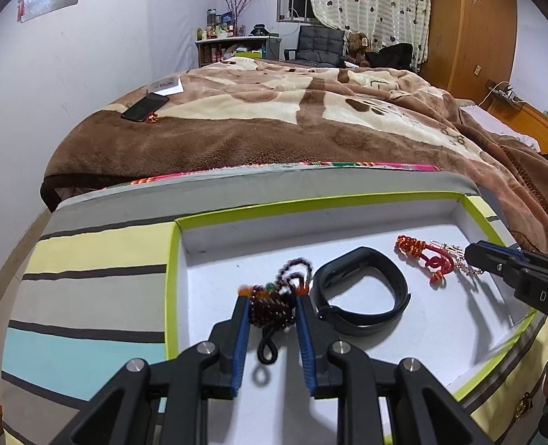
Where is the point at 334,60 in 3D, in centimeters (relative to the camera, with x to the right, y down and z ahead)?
(55.7, -151.6, 176.3)

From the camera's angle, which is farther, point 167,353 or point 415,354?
point 415,354

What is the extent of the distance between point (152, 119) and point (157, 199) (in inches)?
17.27

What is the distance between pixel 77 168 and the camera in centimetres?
41.0

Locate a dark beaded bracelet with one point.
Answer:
(271, 309)

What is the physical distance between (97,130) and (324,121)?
57.0cm

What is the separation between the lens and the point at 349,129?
1.635ft

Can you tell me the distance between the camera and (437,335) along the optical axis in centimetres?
12.0

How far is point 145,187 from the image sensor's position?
0.717 ft

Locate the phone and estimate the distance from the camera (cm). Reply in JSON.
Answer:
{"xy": [144, 107], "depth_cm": 54.8}

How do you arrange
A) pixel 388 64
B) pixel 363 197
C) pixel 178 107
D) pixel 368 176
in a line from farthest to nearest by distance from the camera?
pixel 388 64
pixel 178 107
pixel 368 176
pixel 363 197

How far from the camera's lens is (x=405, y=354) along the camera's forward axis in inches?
4.45

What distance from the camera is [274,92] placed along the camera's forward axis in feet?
2.096

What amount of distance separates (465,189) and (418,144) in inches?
12.11

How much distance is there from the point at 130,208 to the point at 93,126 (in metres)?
0.478

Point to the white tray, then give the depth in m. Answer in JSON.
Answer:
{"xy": [236, 231], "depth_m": 0.160}

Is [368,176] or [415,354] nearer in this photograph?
[415,354]

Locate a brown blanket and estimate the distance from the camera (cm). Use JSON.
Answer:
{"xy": [274, 132], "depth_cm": 43.7}

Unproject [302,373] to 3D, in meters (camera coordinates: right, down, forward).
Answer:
(0.016, 0.081, 0.107)

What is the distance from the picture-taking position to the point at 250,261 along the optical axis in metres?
0.163

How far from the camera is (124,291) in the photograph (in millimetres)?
138

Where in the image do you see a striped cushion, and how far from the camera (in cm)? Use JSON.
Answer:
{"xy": [94, 284], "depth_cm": 13.8}
